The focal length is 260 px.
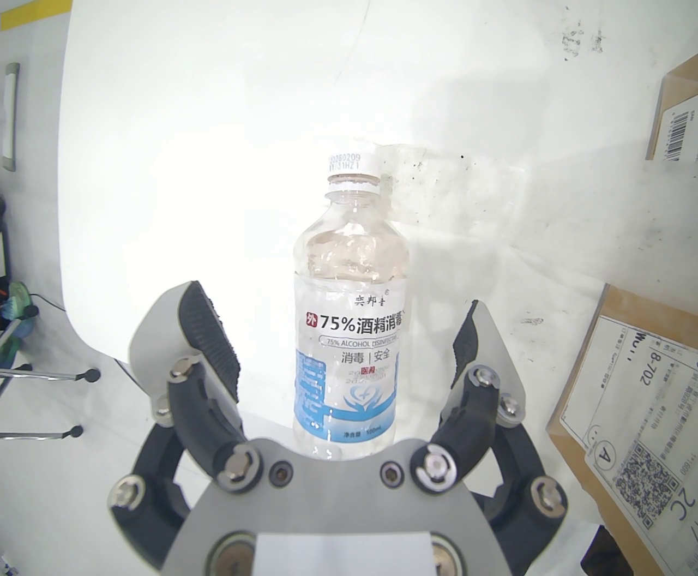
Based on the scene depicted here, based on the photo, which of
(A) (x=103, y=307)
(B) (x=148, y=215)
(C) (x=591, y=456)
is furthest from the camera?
(A) (x=103, y=307)

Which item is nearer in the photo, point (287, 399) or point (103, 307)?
point (287, 399)

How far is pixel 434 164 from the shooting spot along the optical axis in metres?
0.160

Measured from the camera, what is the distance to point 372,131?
164 millimetres

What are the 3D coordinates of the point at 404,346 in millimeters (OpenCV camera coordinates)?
(47, 40, 189)

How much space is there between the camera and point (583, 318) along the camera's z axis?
0.518 feet

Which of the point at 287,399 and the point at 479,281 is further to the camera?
the point at 287,399

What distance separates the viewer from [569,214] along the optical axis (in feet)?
0.487

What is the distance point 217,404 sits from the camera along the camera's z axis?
8.1 centimetres

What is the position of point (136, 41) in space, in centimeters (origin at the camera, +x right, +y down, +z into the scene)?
(-16.5, -20.1, 18.7)

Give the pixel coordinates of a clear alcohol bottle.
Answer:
(352, 273)

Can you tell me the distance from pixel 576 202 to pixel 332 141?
15.5 centimetres

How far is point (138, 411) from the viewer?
3.784ft

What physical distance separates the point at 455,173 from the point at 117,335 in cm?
33.9

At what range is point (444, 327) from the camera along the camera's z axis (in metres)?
0.180

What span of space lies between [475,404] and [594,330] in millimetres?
137

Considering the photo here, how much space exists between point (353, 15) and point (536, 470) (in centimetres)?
24.3

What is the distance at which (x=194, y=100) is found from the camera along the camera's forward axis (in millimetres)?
187
